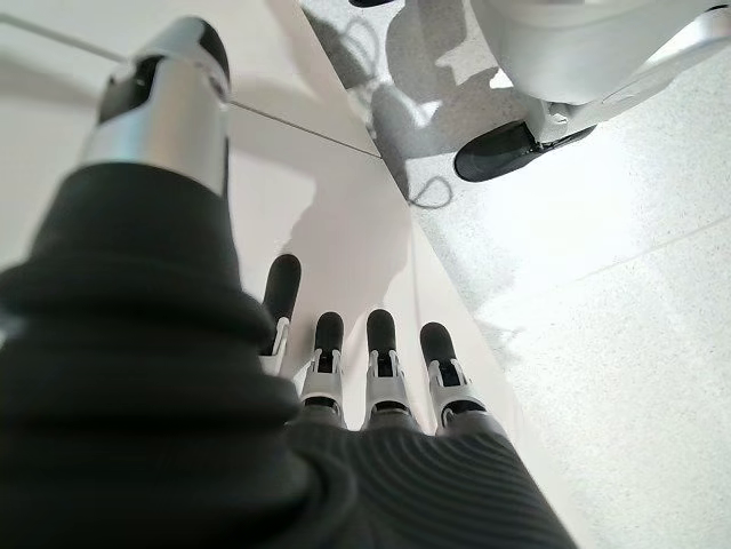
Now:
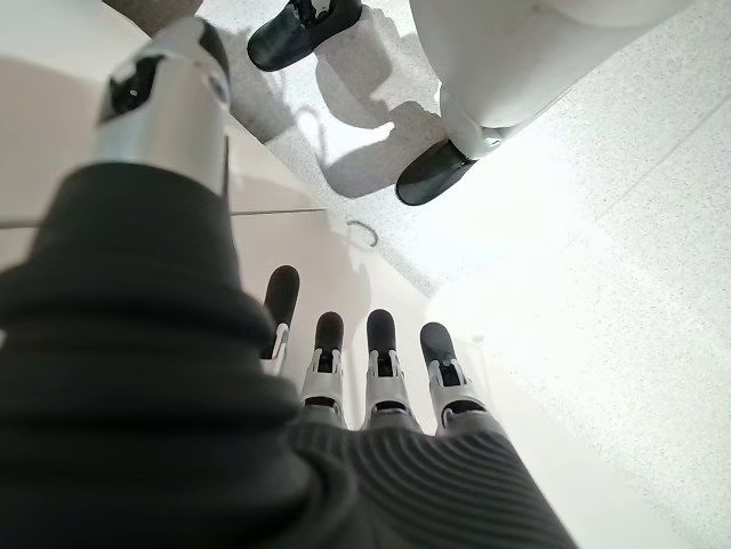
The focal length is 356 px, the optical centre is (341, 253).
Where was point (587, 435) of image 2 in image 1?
[558, 450]
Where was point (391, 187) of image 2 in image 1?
[450, 155]
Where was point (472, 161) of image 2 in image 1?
[541, 147]
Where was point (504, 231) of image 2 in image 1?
[549, 233]
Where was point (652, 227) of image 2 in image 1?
[709, 275]
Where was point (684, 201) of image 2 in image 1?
out of view
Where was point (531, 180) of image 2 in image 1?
[598, 188]
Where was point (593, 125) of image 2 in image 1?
[687, 149]
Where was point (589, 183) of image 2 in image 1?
[659, 210]
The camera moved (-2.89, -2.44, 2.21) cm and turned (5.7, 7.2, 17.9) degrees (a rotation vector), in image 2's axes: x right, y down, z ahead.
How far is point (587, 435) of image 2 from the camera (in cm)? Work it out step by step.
Match in image 1: (558, 450)
Lens distortion: too large to triangulate
Estimated depth ≈ 60.4 cm
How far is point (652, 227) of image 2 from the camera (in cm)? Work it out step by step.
Match in image 1: (709, 275)
Lens distortion: too large to triangulate
Estimated depth ≈ 54.1 cm
